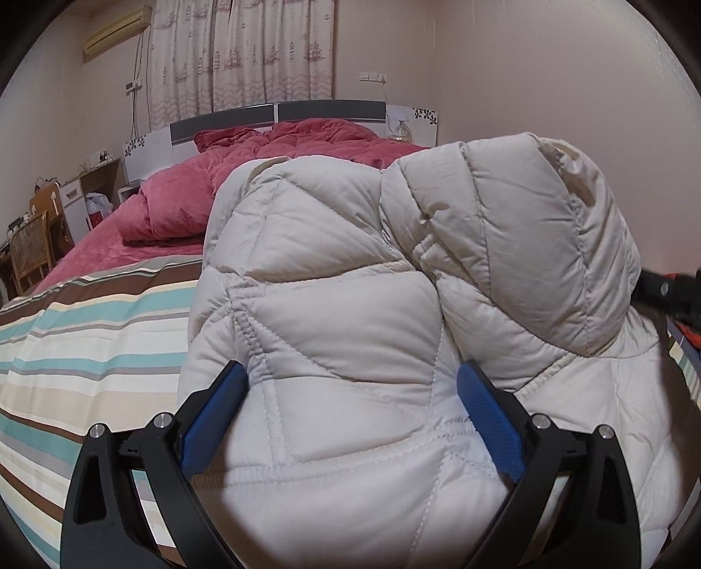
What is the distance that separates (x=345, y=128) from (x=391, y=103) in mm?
711

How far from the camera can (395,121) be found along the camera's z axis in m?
2.052

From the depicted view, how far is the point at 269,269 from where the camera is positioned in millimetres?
120

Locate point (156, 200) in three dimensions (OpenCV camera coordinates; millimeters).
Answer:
(-502, -242, 541)

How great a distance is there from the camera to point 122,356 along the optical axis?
19.1 centimetres

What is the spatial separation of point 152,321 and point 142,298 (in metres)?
0.056

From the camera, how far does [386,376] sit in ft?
0.354

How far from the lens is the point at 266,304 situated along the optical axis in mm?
115

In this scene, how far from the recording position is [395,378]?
109 mm

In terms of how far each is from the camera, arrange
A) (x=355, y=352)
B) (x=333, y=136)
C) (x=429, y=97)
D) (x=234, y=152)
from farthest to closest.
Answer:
(x=429, y=97) → (x=333, y=136) → (x=234, y=152) → (x=355, y=352)

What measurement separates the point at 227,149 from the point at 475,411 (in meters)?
1.969

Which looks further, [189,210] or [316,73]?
[316,73]

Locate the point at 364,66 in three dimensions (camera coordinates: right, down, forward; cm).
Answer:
(14.4, -205.6, 178.6)

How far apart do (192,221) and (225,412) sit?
57.2 cm

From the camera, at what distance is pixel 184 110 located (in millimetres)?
1586

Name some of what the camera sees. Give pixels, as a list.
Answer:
- jacket [346, 307]
- red duvet [248, 152]
- striped sheet [88, 350]

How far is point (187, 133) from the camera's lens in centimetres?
167.8

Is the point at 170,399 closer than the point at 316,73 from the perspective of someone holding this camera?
Yes
